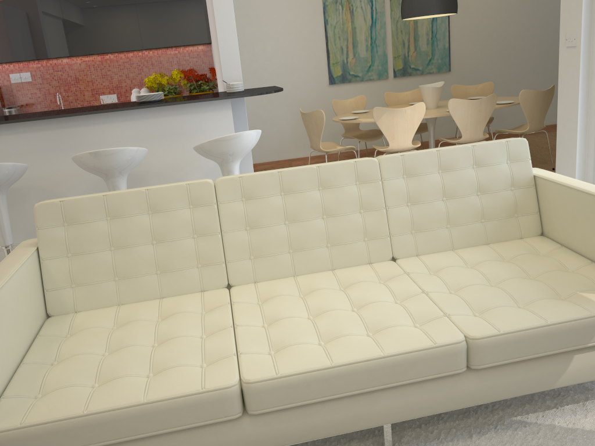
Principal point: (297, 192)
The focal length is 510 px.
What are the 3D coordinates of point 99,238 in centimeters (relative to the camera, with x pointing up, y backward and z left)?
(-20, -226, 87)

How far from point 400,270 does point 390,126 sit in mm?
2805

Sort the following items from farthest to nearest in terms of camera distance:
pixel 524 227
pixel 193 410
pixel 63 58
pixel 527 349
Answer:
pixel 63 58, pixel 524 227, pixel 527 349, pixel 193 410

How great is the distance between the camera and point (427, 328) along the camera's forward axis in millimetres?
1852

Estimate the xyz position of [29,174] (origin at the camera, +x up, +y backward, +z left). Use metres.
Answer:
(0.12, -3.53, 1.84)

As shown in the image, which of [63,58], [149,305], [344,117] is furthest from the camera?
[63,58]

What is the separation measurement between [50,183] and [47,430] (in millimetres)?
2364

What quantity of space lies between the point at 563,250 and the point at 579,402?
67cm

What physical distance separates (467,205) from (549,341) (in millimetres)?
839

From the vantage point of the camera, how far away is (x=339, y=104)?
20.3ft

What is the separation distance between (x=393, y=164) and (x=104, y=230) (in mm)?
1358

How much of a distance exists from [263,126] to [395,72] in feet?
6.37

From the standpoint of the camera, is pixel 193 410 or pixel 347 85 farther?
pixel 347 85

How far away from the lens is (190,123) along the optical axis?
3640mm

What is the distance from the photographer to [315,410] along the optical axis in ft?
5.66

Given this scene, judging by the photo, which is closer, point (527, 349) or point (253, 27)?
point (527, 349)

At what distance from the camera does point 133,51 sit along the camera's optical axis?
6.33 meters

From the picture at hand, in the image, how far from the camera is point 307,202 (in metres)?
2.40

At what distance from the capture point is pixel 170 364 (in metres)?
1.79

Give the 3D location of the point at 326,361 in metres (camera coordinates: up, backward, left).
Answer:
(-0.56, -1.71, -0.10)

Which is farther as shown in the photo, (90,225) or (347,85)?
(347,85)

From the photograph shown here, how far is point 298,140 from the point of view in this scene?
6.98 meters

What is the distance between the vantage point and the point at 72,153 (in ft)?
11.6
